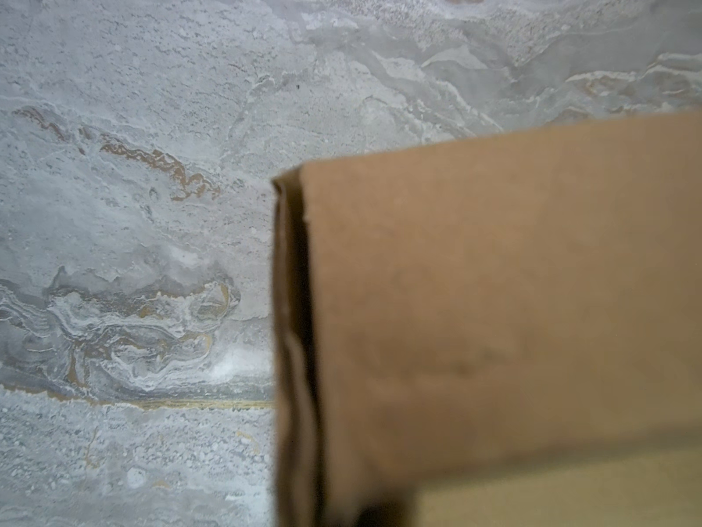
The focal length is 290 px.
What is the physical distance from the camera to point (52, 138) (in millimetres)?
157

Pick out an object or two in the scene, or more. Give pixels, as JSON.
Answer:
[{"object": "cardboard", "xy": [509, 273]}]

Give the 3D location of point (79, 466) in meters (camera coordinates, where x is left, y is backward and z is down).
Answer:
(0.148, -0.146, 0.103)

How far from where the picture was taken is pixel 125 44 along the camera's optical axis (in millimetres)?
165

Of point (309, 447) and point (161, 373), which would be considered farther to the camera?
point (161, 373)

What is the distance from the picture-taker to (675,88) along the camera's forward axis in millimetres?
192

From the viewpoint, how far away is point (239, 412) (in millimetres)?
156

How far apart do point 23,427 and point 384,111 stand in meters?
0.260

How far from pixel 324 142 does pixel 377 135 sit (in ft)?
0.103

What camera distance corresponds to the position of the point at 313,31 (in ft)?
0.574

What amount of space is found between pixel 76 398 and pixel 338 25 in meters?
0.246

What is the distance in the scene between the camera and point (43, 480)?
0.144m

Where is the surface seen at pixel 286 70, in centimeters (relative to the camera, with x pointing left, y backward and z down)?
(3.8, -17.2, -10.5)

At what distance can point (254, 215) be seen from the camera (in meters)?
0.164

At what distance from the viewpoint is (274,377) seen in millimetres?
159

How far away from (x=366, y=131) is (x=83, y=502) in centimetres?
24.7
